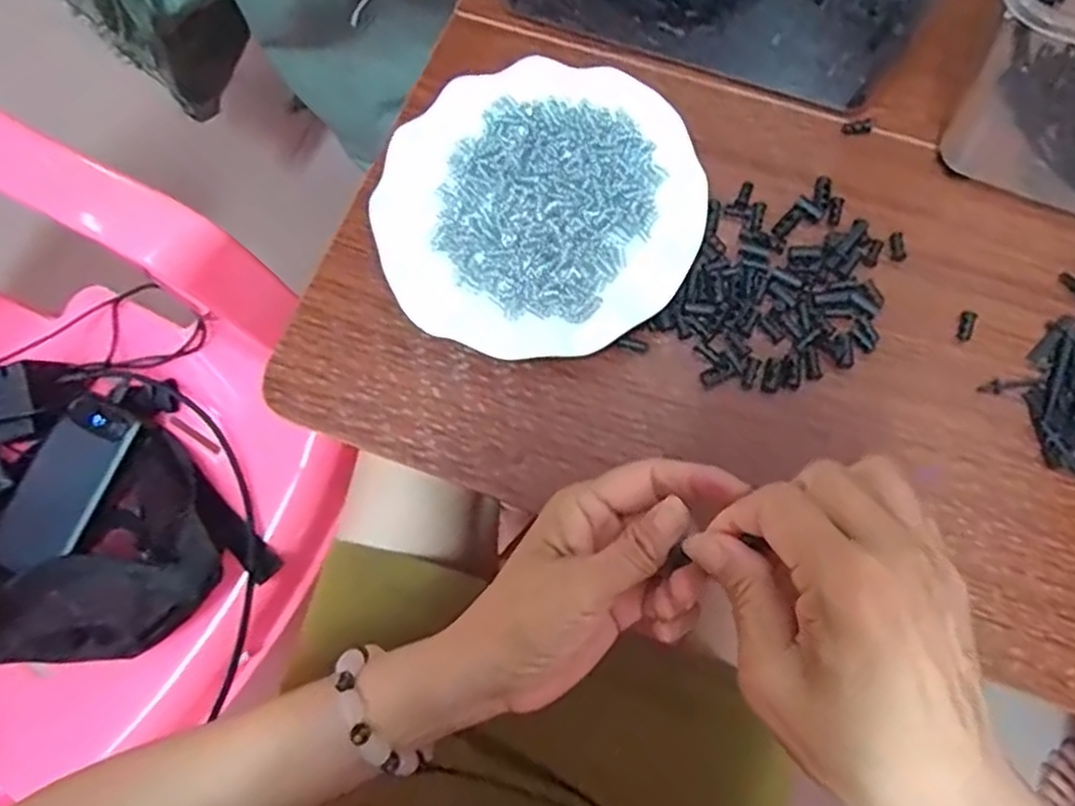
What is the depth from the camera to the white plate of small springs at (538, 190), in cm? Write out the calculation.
Opposite edges: (369, 203), (709, 203)
Real span across the view: about 19.9 cm
Span in the image = 709 - 369 = 340 px
Focal length: about 710 px
Distance from the camera = focal length * real span / span in the image = 710 * 19.9 / 340 = 41.6 cm
